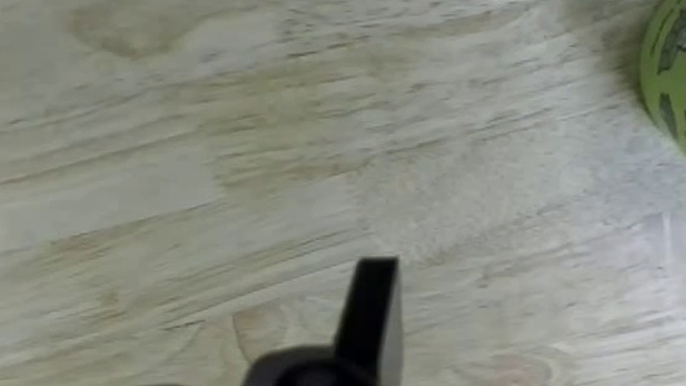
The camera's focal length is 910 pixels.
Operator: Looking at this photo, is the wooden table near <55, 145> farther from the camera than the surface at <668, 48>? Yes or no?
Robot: Yes
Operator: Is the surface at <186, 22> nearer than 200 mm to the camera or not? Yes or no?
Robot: No
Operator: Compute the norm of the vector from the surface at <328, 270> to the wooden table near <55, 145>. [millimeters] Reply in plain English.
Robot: Around 121 mm, point to point.
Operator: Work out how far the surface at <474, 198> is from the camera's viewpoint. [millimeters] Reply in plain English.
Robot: About 383 mm from the camera.
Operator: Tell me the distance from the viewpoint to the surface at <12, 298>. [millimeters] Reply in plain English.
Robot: 411 mm, roughly.
